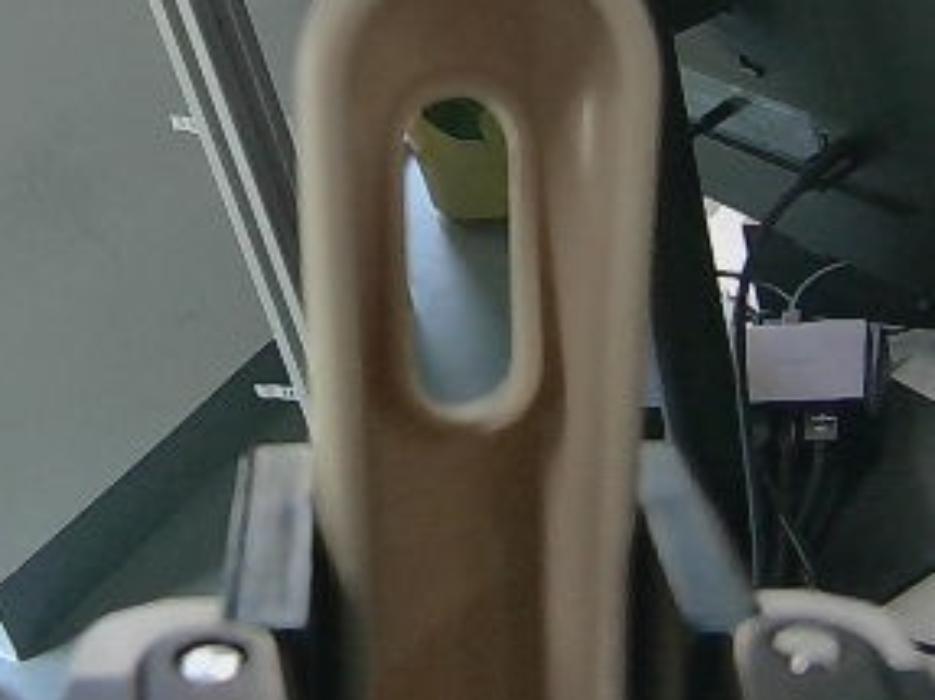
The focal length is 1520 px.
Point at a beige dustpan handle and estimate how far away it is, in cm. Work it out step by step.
Position in the image: (477, 525)
Endpoints: (314, 413), (636, 413)
Span in pixels = 636 - 314 = 322 px
Real span ~ 2.8 cm
Depth = focal length * real span / span in pixels = 1520 * 2.8 / 322 = 13.2 cm
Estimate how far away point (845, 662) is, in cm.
10.7
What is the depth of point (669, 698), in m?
0.127
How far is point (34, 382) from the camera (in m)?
1.986
